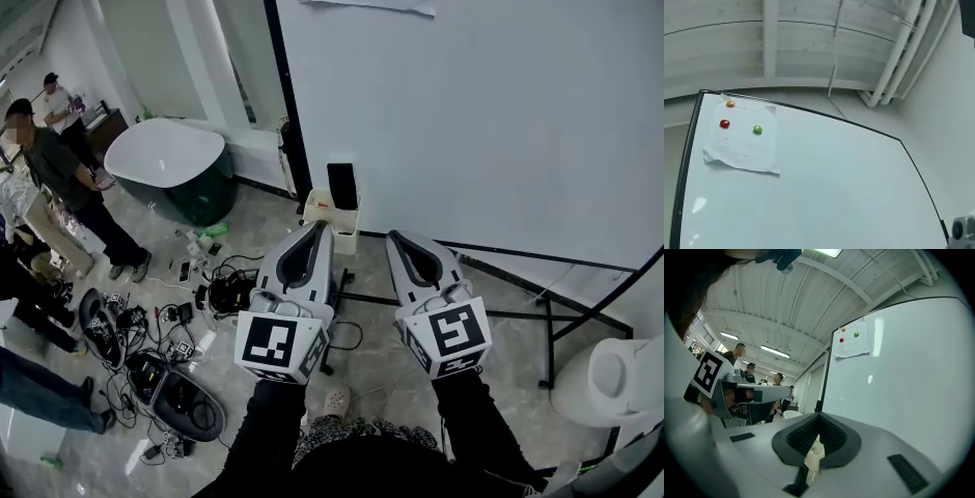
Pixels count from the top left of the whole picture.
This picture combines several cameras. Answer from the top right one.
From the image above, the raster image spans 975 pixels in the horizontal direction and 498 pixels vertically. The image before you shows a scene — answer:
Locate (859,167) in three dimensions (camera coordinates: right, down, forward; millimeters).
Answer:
(163, 164, 651)

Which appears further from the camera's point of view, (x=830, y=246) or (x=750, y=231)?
(x=830, y=246)

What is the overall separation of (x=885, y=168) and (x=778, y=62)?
1.520m

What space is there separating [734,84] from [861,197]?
1.576m

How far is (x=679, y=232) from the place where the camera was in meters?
0.182

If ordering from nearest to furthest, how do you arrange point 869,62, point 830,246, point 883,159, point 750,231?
point 750,231 < point 830,246 < point 883,159 < point 869,62

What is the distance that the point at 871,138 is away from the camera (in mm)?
915

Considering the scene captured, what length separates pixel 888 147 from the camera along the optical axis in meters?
0.974

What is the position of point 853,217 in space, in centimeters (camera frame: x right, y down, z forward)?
(11.8, 26.8, 44.7)

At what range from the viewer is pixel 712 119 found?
17.51 inches

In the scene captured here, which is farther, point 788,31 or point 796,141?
point 788,31

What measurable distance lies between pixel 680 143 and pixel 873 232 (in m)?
1.729

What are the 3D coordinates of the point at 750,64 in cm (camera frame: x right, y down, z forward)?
(-68.2, -67.3, 167.1)

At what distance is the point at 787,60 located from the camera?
1.804 meters

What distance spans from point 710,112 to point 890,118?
203.8cm

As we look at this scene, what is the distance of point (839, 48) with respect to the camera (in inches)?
74.88

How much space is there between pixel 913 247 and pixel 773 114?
2.400 feet

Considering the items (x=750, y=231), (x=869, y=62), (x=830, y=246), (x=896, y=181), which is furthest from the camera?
(x=869, y=62)

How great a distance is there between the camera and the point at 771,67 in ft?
5.225

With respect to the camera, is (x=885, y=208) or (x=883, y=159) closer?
(x=885, y=208)

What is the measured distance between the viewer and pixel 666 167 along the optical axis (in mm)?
1010

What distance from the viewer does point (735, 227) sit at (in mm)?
253

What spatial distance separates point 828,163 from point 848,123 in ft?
1.216
